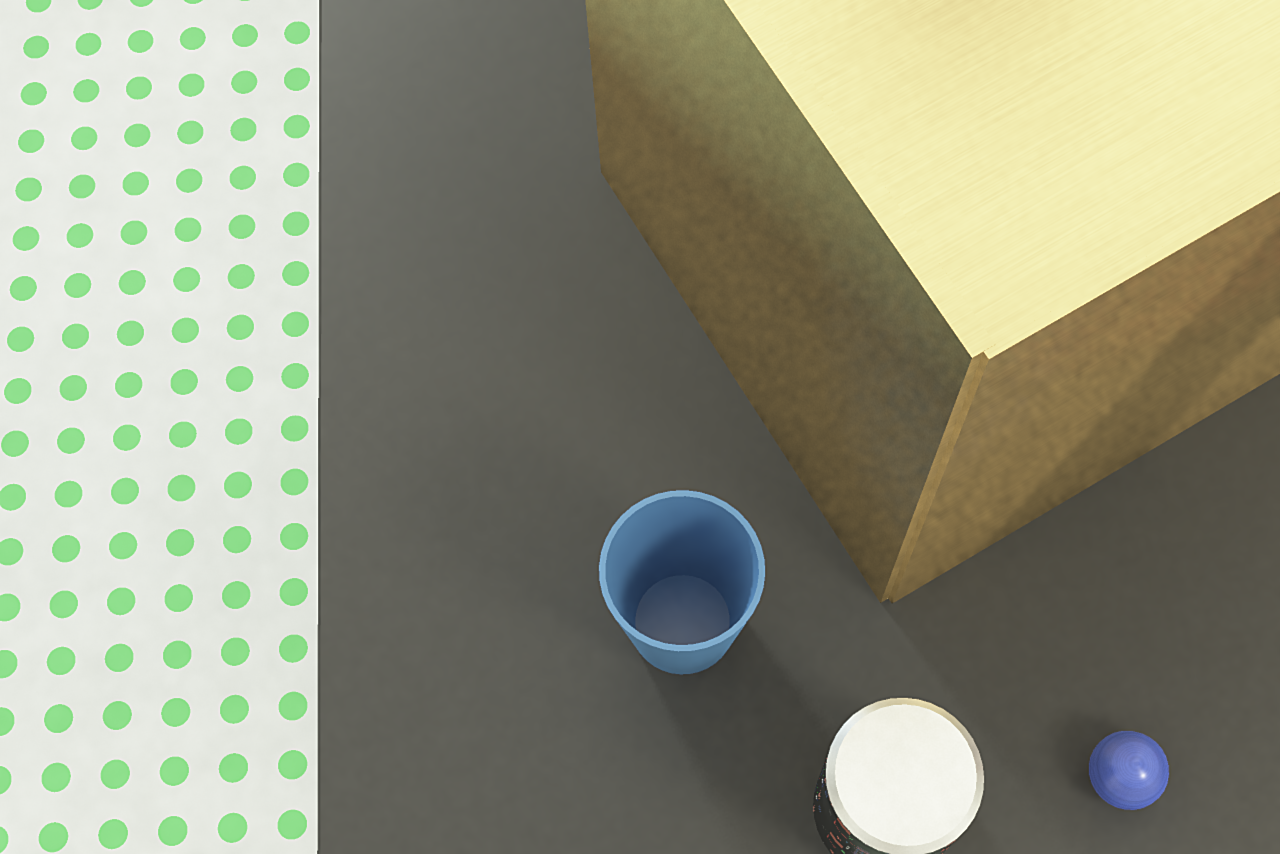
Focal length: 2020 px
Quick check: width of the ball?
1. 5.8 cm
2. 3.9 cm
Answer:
2
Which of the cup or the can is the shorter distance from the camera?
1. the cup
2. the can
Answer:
2
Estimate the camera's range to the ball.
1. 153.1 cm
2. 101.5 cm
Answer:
2
